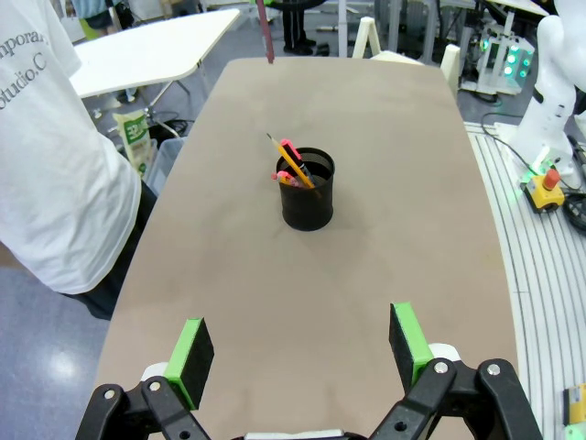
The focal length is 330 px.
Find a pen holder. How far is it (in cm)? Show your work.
Pixel: (308, 210)
Edges: (280, 188), (331, 190)
Apparent size = √((331 − 280)² + (190 − 188)²) = 51 px
True size ≈ 7.2 cm
Distance from the camera = focal length × true size / apparent size = 330 × 7.2 / 51 = 46.6 cm
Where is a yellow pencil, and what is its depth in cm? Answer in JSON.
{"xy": [304, 178], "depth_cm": 45.1}
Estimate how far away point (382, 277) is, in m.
0.463
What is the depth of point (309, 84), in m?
0.762
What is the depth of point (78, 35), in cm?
337.6
